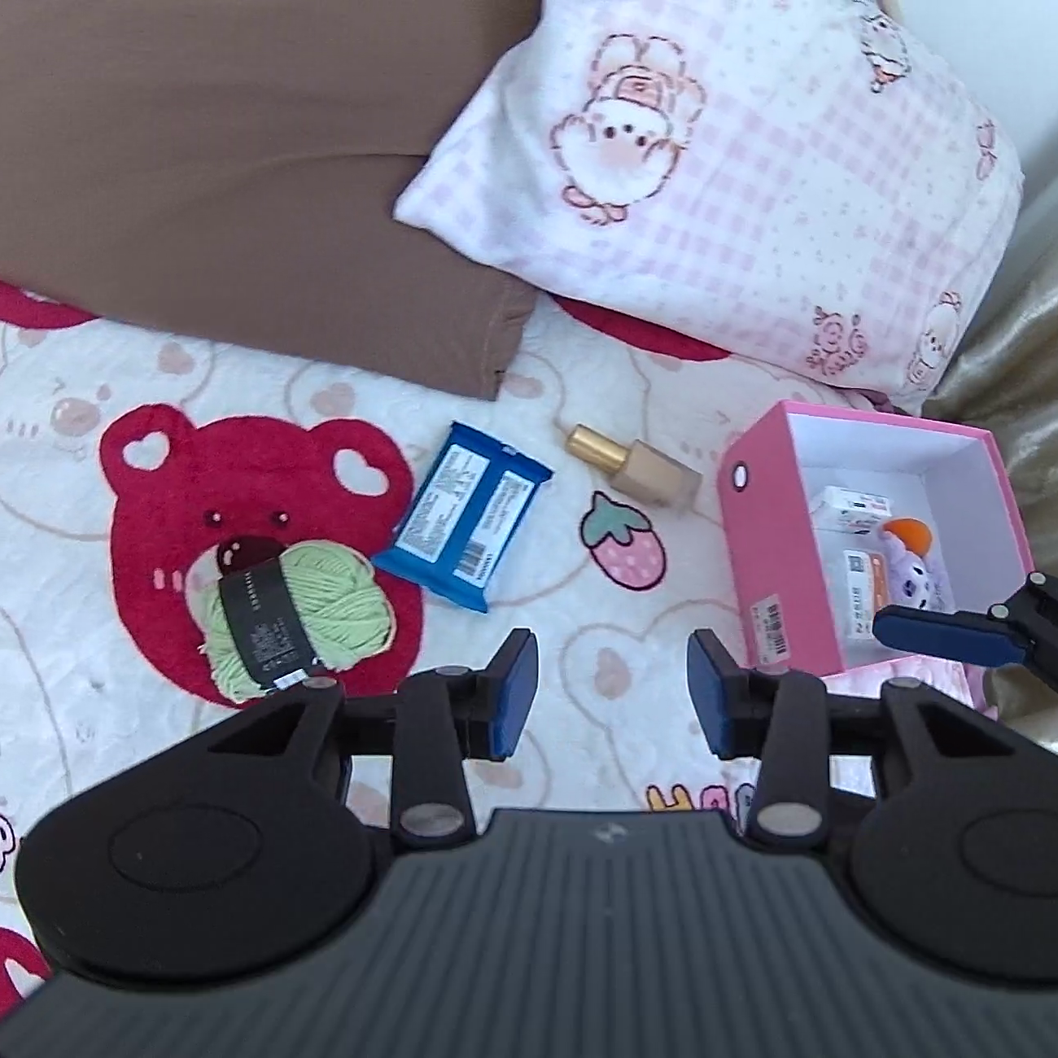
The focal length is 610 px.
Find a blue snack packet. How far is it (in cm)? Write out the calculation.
Pixel: (463, 516)
Edge pixels: (416, 493), (512, 539)
Apparent size = √((512 − 416)² + (539 − 493)²) = 106 px
Real size ≈ 7.4 cm
Depth = focal length × real size ÷ apparent size = 610 × 7.4 ÷ 106 = 42.6 cm
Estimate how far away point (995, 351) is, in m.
0.748
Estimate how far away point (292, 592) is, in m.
0.303
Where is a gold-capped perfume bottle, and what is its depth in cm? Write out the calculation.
Pixel: (633, 471)
Edge pixels: (566, 438), (695, 496)
Apparent size = √((695 − 566)² + (496 − 438)²) = 141 px
Real size ≈ 11.3 cm
Depth = focal length × real size ÷ apparent size = 610 × 11.3 ÷ 141 = 48.9 cm
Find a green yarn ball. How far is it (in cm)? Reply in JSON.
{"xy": [299, 618], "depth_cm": 30.0}
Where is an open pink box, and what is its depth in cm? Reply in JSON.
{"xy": [771, 520], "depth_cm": 44.4}
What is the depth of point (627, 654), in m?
0.433
